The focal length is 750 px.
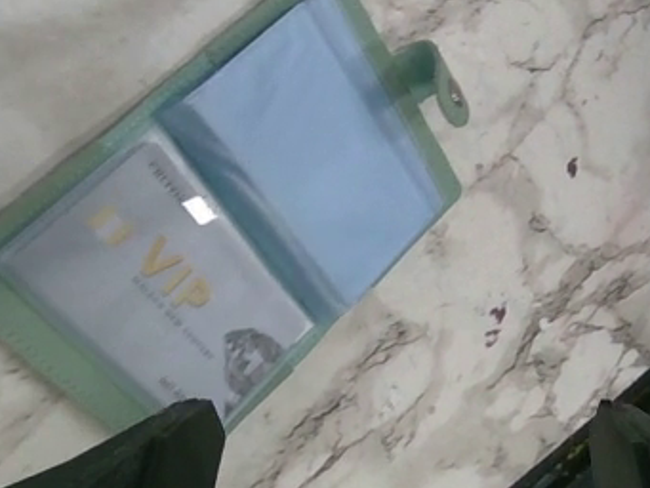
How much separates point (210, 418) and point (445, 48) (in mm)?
199

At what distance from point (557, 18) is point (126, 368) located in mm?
232

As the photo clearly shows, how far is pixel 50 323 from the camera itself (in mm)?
226

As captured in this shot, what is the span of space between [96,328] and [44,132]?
58mm

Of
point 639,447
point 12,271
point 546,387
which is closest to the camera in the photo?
point 639,447

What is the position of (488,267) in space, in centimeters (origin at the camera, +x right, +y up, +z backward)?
(7.3, -1.1, -33.0)

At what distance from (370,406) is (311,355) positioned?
3.9 cm

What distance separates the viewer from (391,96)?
0.280 meters

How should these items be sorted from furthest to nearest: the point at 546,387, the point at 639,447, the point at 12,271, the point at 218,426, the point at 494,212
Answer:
the point at 546,387 → the point at 494,212 → the point at 12,271 → the point at 218,426 → the point at 639,447

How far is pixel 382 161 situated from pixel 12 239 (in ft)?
0.408

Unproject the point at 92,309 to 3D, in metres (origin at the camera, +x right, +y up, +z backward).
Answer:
(-0.068, -0.020, -0.232)

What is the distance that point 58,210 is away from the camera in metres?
0.224

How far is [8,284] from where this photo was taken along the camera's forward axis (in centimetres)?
21.9

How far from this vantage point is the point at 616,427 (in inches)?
4.94

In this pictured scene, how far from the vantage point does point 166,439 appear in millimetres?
124

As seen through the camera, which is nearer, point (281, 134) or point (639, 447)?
point (639, 447)

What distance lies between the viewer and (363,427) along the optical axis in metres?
0.305

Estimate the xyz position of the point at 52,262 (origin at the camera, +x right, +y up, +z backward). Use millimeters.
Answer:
(-76, -6, -224)

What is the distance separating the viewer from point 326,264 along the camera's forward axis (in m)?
0.272

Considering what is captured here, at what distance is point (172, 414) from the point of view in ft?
0.443

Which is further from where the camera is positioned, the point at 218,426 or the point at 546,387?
the point at 546,387

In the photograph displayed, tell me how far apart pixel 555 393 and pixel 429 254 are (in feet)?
0.394
